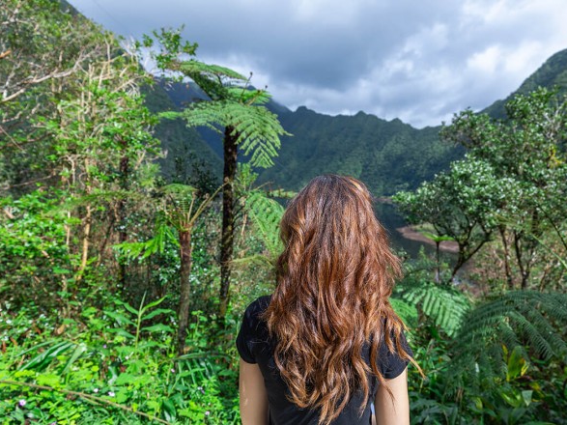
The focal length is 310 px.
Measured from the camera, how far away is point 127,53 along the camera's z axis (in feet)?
15.0

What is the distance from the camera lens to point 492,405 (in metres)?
2.03

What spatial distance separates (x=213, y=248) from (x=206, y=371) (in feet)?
5.72

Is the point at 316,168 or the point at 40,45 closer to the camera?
the point at 40,45

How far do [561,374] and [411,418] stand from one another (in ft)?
6.85

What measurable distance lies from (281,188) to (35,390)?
179 centimetres

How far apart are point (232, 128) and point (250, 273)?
5.92 feet

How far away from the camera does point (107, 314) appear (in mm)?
2413

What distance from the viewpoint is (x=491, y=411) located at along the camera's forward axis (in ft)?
6.15

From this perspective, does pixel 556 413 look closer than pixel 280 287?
No

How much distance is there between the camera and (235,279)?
3429 mm

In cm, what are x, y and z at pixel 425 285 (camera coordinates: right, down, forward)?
(126, 64, 261)

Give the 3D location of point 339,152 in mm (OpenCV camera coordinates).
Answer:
(11566, -12249, 61392)

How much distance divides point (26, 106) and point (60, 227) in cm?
236

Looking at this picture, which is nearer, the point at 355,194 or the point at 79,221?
the point at 355,194

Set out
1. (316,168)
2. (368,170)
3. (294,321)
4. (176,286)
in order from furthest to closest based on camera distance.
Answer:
1. (368,170)
2. (316,168)
3. (176,286)
4. (294,321)

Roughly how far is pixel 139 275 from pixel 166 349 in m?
1.33

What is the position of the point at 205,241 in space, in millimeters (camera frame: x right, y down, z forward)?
(-859, 329, 3580)

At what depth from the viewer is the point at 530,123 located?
4.85 m

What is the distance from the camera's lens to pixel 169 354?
2287mm

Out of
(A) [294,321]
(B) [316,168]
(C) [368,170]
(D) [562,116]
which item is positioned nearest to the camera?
(A) [294,321]

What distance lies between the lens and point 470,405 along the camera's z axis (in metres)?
2.00

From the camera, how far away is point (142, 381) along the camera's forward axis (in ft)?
6.27
